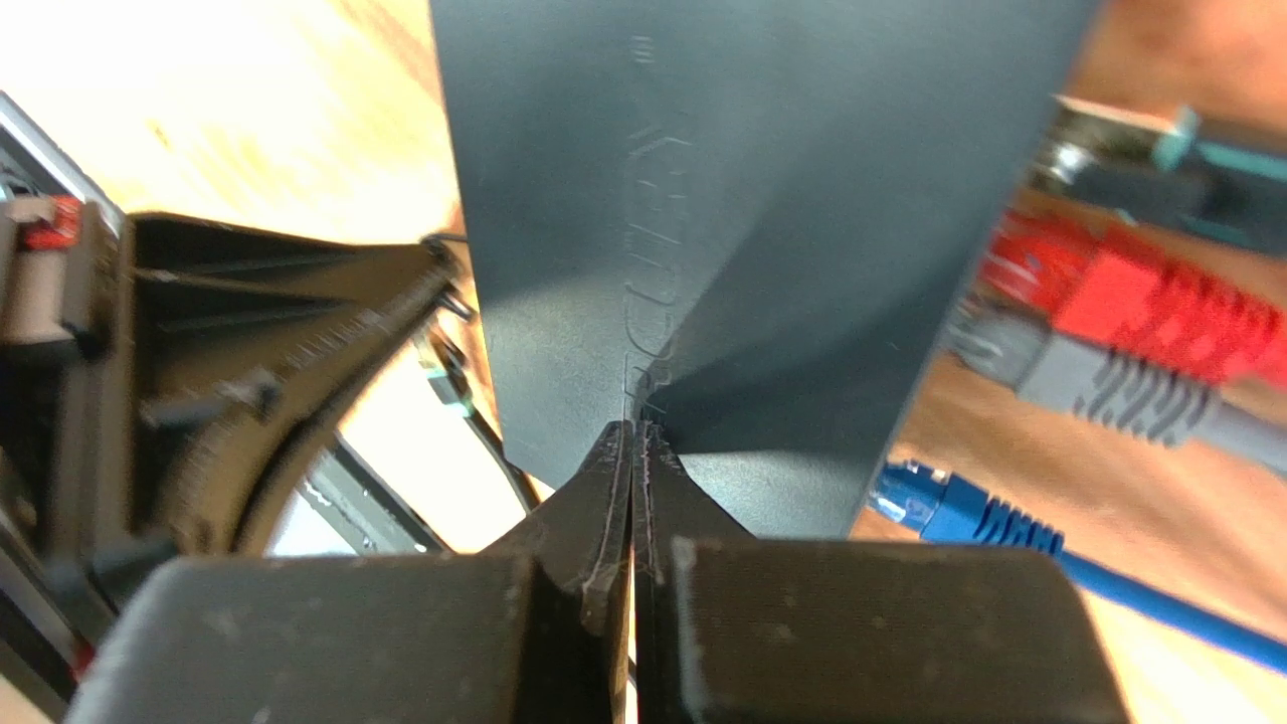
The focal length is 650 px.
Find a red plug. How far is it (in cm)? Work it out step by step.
Pixel: (1132, 300)
Edges: (1126, 351), (1160, 251)
Apparent span = √((1160 - 1126)² + (351 - 251)²) = 106 px
Real span ≈ 1.5 cm
Distance from the camera = focal length · real span / apparent span = 650 · 1.5 / 106 = 9.2 cm
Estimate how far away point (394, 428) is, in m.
0.316
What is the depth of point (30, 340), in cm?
12.0
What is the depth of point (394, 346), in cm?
18.6
